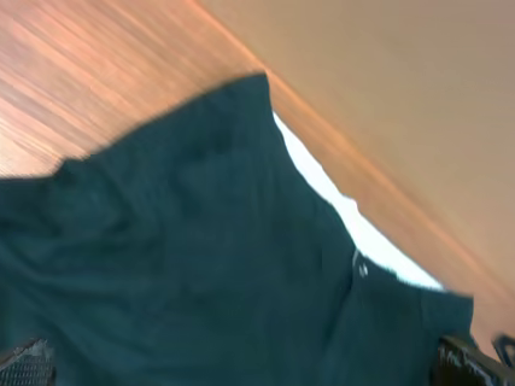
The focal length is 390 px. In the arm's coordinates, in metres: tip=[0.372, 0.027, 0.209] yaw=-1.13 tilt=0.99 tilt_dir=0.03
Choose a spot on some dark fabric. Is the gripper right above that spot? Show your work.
Dark fabric: pixel (161, 257)
Where the gripper would land: (77, 376)
Offset right in the image ≈ 0.050 m
Offset up in the image ≈ 0.095 m
Image right, in the arm's axes = (cos(yaw), sin(yaw)) = (cos(-1.13), sin(-1.13)) = (0.427, -0.904)
Image up, in the arm's axes = (-sin(yaw), cos(yaw)) = (0.904, 0.427)
Move = offset right × image right + offset up × image up = 0.050 × (0.427, -0.904) + 0.095 × (0.904, 0.427) = (0.107, -0.005) m
Goal = tip + move = (0.372, 0.027) + (0.107, -0.005) = (0.479, 0.022) m
Length of the move = √(0.107² + (-0.005)²) = 0.107 m
Lined up (within 0.02 m)? 0.107 ≥ 0.02, so no
